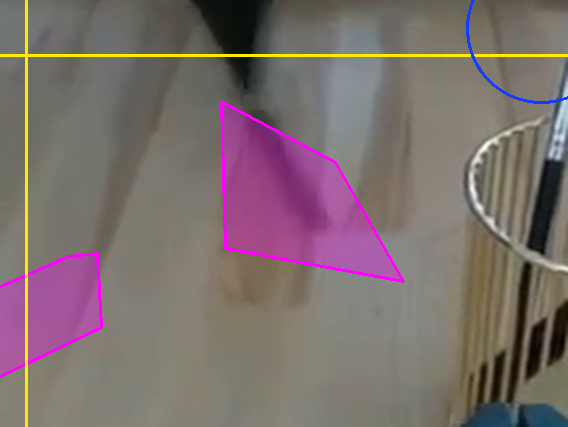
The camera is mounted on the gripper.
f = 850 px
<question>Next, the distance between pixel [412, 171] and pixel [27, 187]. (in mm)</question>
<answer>178 millimeters</answer>
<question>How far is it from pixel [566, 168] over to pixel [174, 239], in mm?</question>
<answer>187 millimeters</answer>
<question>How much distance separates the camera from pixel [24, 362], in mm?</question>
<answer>328 millimeters</answer>
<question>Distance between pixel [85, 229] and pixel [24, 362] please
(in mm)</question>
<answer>80 millimeters</answer>
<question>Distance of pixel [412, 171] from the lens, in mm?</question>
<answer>414 millimeters</answer>
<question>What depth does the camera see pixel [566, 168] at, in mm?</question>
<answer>253 millimeters</answer>
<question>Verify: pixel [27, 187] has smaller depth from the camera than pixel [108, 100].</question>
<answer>yes</answer>
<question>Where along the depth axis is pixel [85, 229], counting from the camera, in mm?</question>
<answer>392 millimeters</answer>
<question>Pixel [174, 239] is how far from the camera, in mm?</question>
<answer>383 millimeters</answer>
